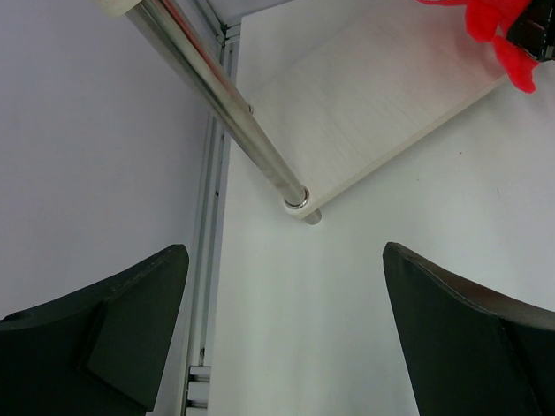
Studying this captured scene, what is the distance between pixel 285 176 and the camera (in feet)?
1.12

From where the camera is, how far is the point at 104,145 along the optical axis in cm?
42.1

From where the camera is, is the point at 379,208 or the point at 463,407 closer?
the point at 463,407

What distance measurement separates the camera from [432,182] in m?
0.41

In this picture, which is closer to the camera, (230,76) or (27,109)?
(27,109)

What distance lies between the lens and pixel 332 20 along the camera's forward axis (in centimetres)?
57.5

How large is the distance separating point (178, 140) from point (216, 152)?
2.52 inches

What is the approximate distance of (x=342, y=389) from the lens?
366 millimetres

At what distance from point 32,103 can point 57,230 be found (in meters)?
0.13

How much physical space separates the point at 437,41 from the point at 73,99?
431mm

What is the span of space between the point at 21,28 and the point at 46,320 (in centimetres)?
39.7

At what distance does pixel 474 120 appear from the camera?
423 mm

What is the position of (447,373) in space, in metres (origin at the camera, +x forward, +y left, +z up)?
(0.090, -0.045, -0.044)

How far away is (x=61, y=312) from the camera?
77 millimetres

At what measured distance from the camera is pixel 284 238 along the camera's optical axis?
45.8 centimetres

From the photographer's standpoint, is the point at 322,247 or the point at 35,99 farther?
the point at 322,247

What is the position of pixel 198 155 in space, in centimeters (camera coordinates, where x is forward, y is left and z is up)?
(60.4, 13.8, 9.2)

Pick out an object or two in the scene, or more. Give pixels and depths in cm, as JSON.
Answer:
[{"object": "metal shelf leg", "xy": [225, 105], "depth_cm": 24.2}]
